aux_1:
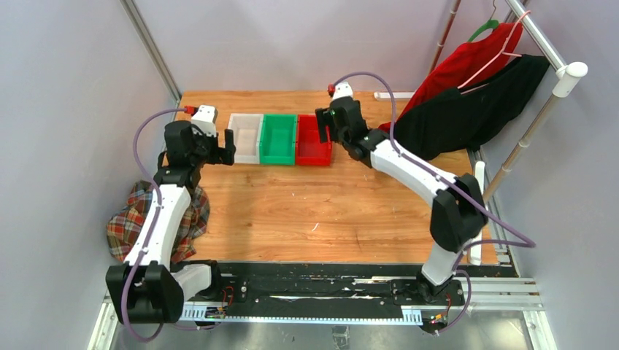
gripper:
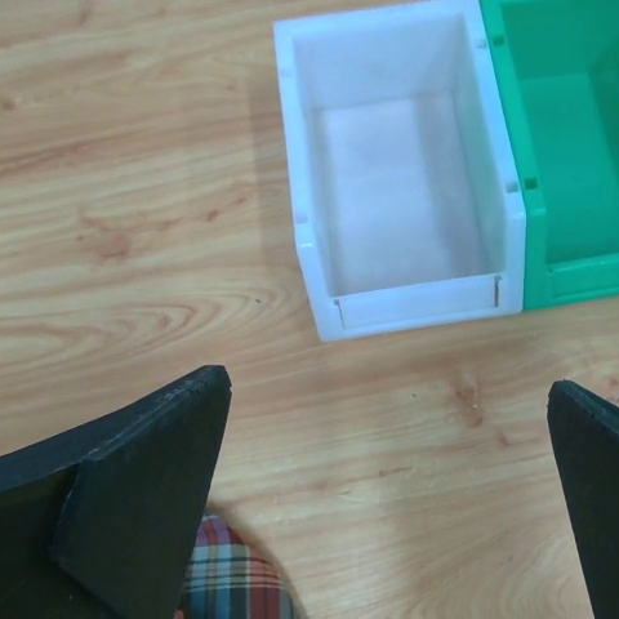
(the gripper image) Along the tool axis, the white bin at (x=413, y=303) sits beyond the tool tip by 13 cm.
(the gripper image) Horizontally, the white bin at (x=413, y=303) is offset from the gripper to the right.
